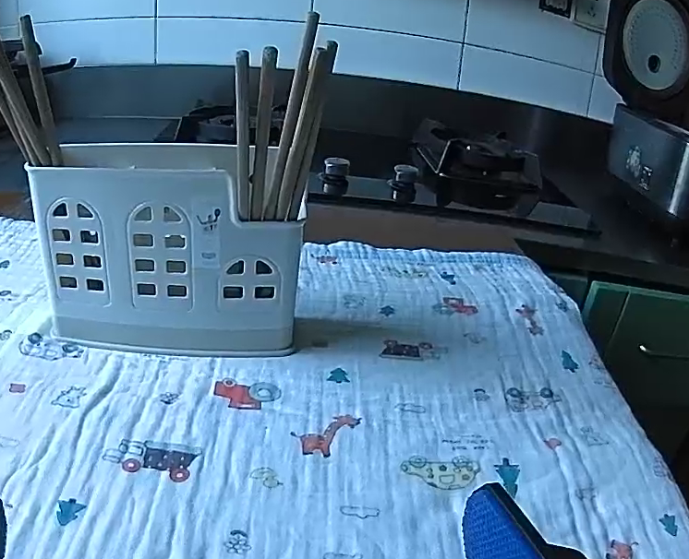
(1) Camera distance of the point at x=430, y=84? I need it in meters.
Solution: 1.189 m.
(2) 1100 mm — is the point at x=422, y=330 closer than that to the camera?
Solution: yes
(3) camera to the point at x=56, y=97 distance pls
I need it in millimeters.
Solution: Close to 1104 mm.
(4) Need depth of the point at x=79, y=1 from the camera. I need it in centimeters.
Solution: It's 104.0 cm away.
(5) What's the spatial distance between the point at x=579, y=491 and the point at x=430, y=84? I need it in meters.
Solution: It comes to 1.022 m.
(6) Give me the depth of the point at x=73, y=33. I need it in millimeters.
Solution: That's 1072 mm.
